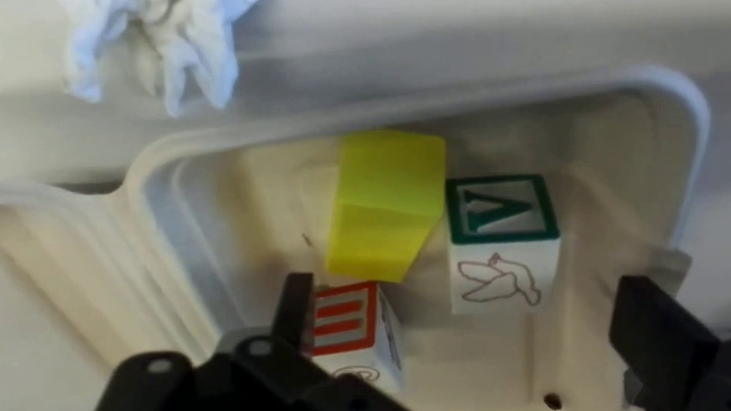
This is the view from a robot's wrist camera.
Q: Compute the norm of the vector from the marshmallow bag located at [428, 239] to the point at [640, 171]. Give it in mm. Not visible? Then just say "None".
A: None
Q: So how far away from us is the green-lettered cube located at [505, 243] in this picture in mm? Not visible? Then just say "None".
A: 161
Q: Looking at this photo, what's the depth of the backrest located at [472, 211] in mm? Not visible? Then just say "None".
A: None
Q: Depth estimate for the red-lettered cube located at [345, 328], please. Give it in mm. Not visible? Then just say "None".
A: 195
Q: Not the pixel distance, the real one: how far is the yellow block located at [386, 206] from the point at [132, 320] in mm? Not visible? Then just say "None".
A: 107
